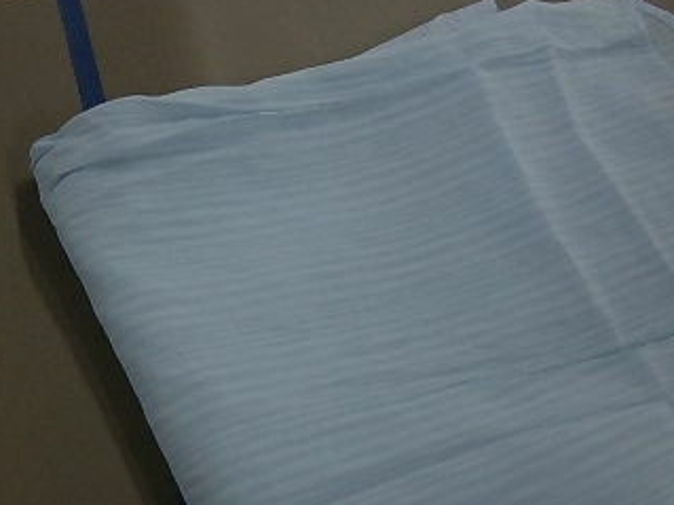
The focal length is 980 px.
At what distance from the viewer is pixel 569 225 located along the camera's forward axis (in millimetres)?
422

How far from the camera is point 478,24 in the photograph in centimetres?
44.2

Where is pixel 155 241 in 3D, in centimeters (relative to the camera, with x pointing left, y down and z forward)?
(6.8, -0.4, 36.2)

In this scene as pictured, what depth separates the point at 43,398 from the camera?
34.1 centimetres

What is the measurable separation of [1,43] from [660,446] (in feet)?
1.03

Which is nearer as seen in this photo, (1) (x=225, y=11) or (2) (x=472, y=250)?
(2) (x=472, y=250)

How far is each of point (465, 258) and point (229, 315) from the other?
10.2 cm

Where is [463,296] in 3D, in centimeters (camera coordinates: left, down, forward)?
(-4.9, 1.7, 38.8)

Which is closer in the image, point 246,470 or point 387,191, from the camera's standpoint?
point 246,470

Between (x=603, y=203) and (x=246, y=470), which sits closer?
(x=246, y=470)

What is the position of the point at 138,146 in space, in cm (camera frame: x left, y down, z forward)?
(7.6, -4.0, 37.1)

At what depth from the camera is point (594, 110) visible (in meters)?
0.46

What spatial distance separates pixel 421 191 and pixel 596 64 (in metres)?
0.13

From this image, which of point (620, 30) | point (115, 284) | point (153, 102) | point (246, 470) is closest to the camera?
point (246, 470)

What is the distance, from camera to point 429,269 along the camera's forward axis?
0.39 metres

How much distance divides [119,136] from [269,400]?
0.382 ft

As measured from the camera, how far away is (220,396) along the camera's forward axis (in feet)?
1.09

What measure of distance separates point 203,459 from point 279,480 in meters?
0.03

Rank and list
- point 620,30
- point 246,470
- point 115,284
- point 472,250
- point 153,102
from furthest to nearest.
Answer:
point 620,30
point 472,250
point 153,102
point 115,284
point 246,470

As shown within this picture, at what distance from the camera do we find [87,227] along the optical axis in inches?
14.05

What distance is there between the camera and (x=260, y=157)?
395 millimetres

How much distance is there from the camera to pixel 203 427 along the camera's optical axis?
1.071 ft

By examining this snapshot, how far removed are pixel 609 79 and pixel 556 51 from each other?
0.03 metres
